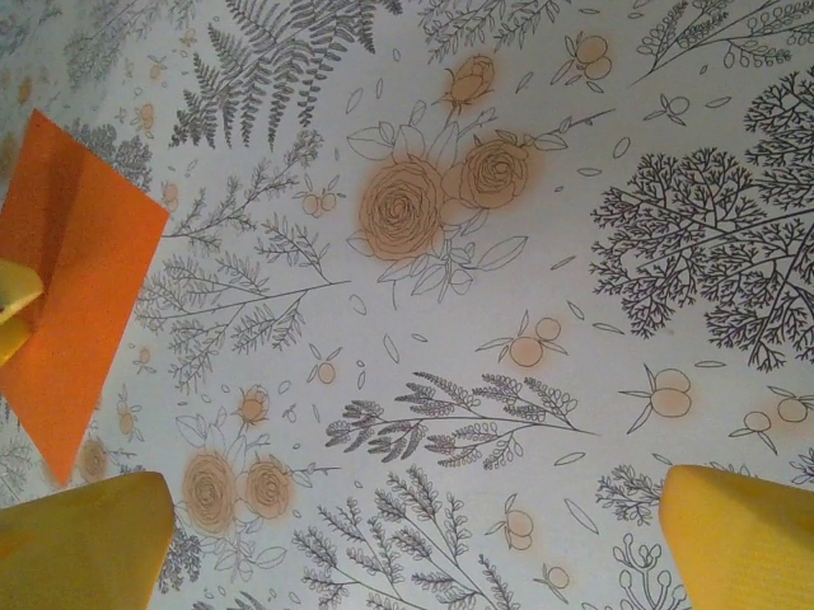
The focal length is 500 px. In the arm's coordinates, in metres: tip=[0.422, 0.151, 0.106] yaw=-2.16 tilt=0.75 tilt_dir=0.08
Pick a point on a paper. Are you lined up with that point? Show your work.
Paper: at (78, 223)
Spot straight below the gripper: (546, 434)
Gap right in the image: about -0.302 m
Gap up in the image: about 0.123 m
Image right, in the arm's axes = (cos(yaw), sin(yaw)) = (cos(-2.16), sin(-2.16)) = (-0.556, -0.831)
Image up, in the arm's axes = (-sin(yaw), cos(yaw)) = (0.831, -0.556)
Move = gap right * image right + gap up * image up = -0.302 * (-0.556, -0.831) + 0.123 * (0.831, -0.556) = (0.270, 0.183) m
Goal = tip + move = (0.422, 0.151) + (0.270, 0.183) = (0.692, 0.334) m
Distance to move = sqrt(0.270^2 + 0.183^2) = 0.326 m
Lined up (within 0.02 m)? 0.326 >= 0.02, so no
